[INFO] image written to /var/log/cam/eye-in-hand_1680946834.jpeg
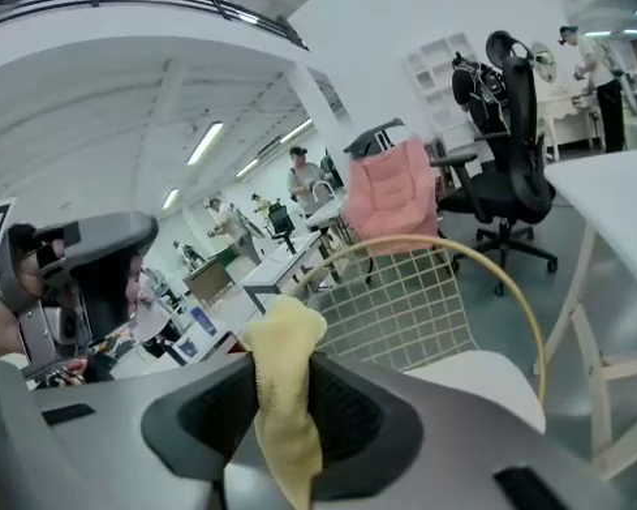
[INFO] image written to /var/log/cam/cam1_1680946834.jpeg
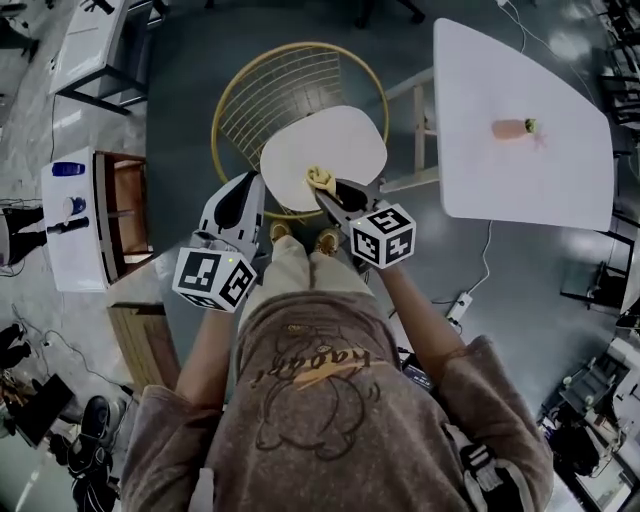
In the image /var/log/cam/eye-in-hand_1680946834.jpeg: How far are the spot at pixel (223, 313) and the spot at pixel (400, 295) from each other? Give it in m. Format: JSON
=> {"estimate_m": 2.81}
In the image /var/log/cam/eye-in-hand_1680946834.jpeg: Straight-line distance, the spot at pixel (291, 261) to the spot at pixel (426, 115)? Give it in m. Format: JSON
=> {"estimate_m": 2.93}
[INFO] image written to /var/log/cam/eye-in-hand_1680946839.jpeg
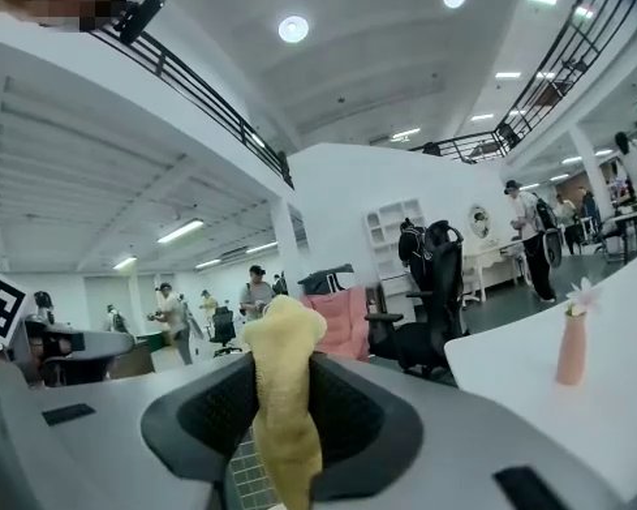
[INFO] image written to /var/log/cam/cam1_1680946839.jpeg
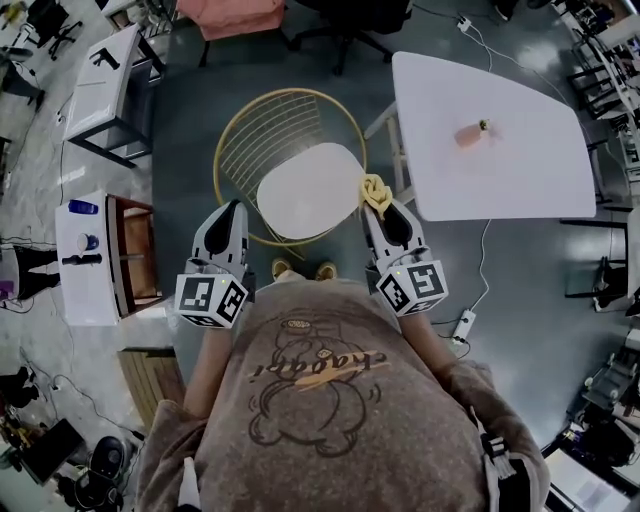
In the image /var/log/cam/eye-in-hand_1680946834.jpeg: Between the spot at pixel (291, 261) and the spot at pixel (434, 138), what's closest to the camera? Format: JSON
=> {"estimate": "spot at pixel (291, 261)"}
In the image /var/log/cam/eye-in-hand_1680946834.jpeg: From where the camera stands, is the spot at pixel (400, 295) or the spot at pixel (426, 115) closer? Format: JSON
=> {"estimate": "spot at pixel (400, 295)"}
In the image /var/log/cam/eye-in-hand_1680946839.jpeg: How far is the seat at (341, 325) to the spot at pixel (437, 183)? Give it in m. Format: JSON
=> {"estimate_m": 3.24}
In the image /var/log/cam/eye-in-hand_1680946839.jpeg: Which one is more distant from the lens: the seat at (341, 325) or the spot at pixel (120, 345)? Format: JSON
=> {"estimate": "seat at (341, 325)"}
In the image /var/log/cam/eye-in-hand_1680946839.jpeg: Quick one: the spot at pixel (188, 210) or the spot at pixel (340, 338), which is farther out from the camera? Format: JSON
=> {"estimate": "spot at pixel (188, 210)"}
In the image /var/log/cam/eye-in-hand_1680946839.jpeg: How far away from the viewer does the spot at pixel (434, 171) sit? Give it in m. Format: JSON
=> {"estimate_m": 3.37}
